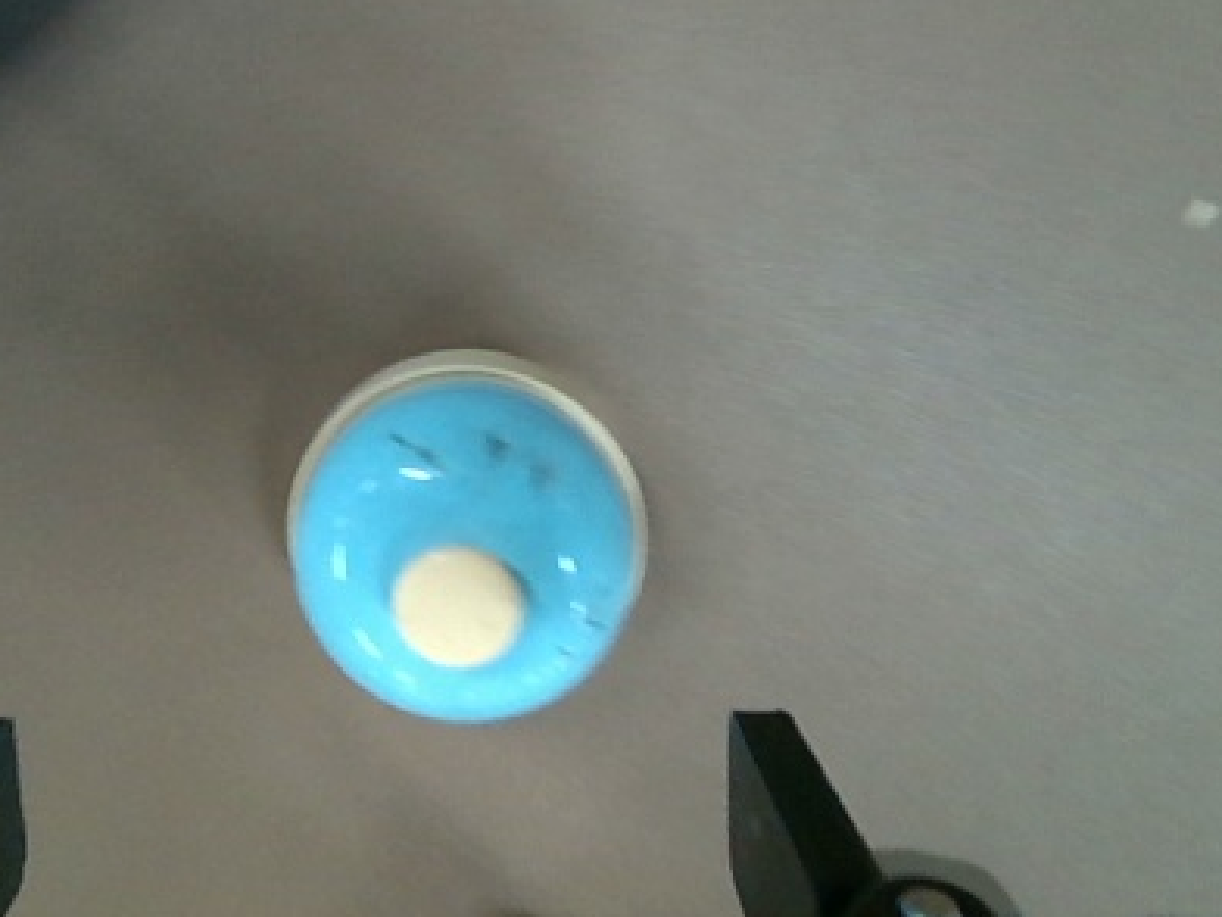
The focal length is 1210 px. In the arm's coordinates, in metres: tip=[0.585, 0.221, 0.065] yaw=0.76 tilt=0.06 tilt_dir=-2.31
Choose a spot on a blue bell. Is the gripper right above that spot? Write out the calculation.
Blue bell: pixel (469, 531)
Going straight down, the gripper lands at: (394, 653)
Error right in the picture ≈ 0.012 m
Error up in the picture ≈ 0.020 m
Picture right, in the arm's axes = (cos(yaw), sin(yaw)) = (cos(0.76), sin(0.76)) = (0.725, 0.689)
Picture up, in the arm's axes = (-sin(yaw), cos(yaw)) = (-0.689, 0.725)
Move = error right · picture right + error up · picture up = 0.012 · (0.725, 0.689) + 0.020 · (-0.689, 0.725) = (-0.005, 0.023) m
Goal = tip + move = (0.585, 0.221) + (-0.005, 0.023) = (0.580, 0.244) m
Distance to move = √((-0.005)² + 0.023²) = 0.024 m
Lined up (within 0.02 m)? 0.024 ≥ 0.02, so no
